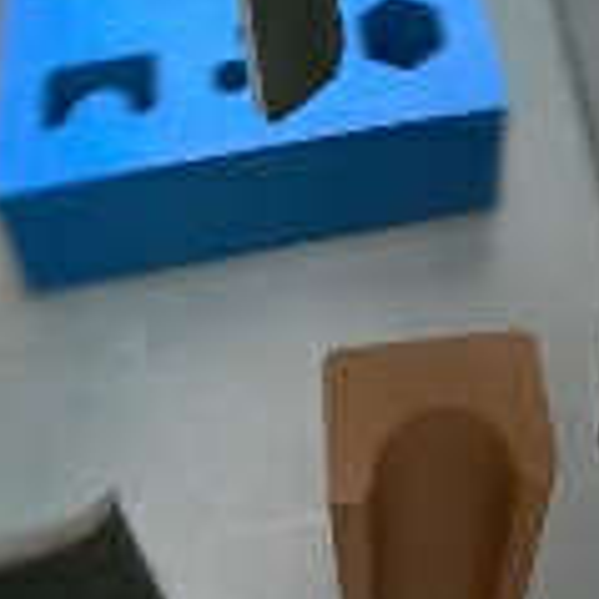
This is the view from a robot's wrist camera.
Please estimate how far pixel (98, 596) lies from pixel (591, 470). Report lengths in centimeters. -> 19.7cm.
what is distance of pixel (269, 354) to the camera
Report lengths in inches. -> 14.2in.
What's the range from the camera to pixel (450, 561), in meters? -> 0.208m.
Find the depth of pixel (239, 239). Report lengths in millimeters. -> 383mm.
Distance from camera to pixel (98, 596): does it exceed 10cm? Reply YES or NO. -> YES.
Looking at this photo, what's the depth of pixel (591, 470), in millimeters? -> 315mm.
